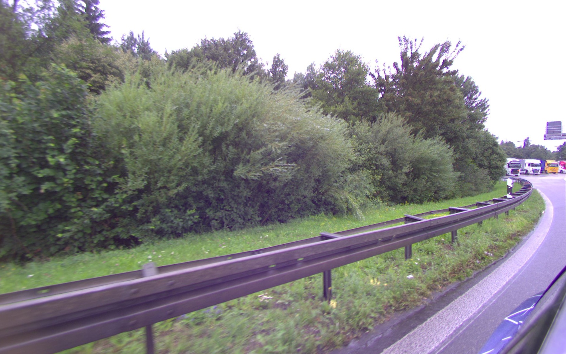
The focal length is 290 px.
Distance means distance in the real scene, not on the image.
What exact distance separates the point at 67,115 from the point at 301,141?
574cm

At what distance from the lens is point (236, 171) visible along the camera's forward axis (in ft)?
23.4

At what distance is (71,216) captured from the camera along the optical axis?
631 cm

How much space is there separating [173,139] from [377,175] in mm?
9565

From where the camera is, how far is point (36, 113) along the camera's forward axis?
5767 millimetres

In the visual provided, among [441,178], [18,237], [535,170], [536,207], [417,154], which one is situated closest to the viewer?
[18,237]

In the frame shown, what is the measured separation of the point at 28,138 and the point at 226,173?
4.63m

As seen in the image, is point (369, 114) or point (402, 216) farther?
point (369, 114)

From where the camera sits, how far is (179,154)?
623cm

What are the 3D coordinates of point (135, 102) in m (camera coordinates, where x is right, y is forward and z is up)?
(-3.30, 6.74, 1.57)

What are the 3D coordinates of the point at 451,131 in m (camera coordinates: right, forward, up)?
(13.68, 23.22, 3.21)

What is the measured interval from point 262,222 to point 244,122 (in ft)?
11.0

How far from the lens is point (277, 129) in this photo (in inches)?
319

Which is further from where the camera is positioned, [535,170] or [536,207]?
[535,170]

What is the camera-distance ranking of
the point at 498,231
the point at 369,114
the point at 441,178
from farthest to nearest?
the point at 369,114 > the point at 441,178 > the point at 498,231

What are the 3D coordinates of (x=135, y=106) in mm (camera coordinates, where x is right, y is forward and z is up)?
(-3356, 6817, 1495)

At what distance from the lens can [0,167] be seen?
492 centimetres

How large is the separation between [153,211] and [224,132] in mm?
2865

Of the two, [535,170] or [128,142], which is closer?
[128,142]

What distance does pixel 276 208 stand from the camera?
10.4 m

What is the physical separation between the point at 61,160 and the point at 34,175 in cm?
78

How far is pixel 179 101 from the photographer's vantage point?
7.05 m

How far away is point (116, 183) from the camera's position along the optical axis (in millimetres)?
7137
